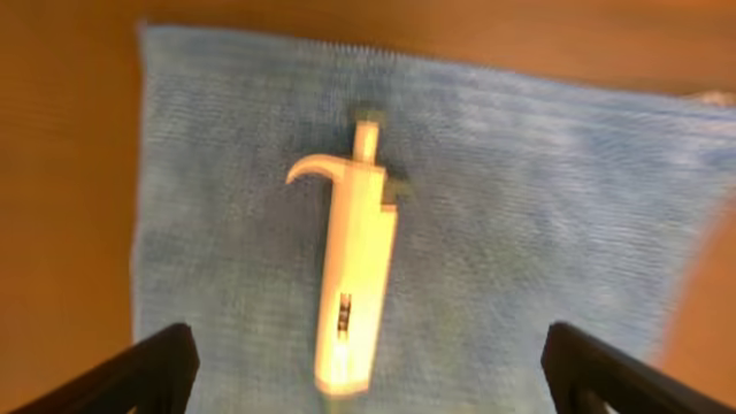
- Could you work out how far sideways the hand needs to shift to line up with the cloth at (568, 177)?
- Just about 102 millimetres right.
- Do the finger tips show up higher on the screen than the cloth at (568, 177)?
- No.
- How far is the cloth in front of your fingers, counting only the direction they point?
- I'd say 118 millimetres.
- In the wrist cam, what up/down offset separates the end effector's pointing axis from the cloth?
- Just 2 millimetres up.
